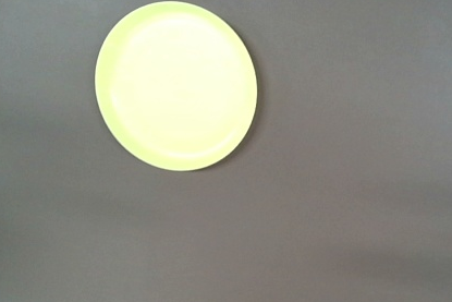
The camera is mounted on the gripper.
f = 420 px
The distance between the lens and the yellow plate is 0.483 meters.
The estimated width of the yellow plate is 0.185 meters.
